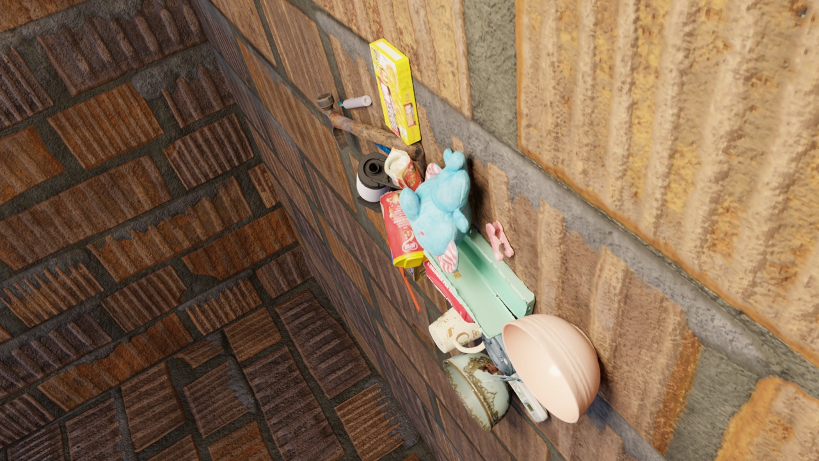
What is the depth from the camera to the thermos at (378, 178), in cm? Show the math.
Edges: (376, 152), (376, 202)
Physical span parallel to the image plane ≈ 9.4 cm
Apparent span = 202 - 152 = 50 px
Focal length ≈ 590 px
Distance = focal length * physical span / apparent span = 590 * 9.4 / 50 = 110.9 cm
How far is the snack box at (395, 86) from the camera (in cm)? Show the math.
Edges: (386, 40), (406, 143)
Physical span parallel to the image plane ≈ 16.2 cm
Apparent span = sqrt((406 - 386)^2 + (143 - 40)^2) = 105 px
Distance = focal length * physical span / apparent span = 590 * 16.2 / 105 = 91.0 cm
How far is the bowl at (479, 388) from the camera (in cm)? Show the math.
Edges: (456, 354), (497, 422)
Physical span parallel to the image plane ≈ 15.5 cm
Apparent span = sqrt((497 - 456)^2 + (422 - 354)^2) = 79 px
Distance = focal length * physical span / apparent span = 590 * 15.5 / 79 = 115.8 cm
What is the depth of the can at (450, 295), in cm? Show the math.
Edges: (423, 262), (471, 322)
Physical span parallel to the image plane ≈ 13.0 cm
Apparent span = sqrt((471 - 423)^2 + (322 - 262)^2) = 77 px
Distance = focal length * physical span / apparent span = 590 * 13.0 / 77 = 99.6 cm
